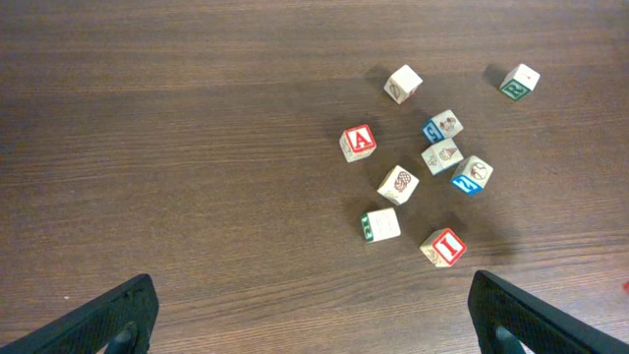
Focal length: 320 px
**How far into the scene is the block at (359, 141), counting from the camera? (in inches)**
It's about 14.5 in away.

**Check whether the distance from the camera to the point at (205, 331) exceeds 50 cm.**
no

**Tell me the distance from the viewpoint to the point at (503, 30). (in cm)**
The camera is 48.9 cm from the point at (503, 30).

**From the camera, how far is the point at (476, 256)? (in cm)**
Roughly 37.4 cm from the viewpoint.

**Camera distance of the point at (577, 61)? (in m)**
0.488 m from the camera.

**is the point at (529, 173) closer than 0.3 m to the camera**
no

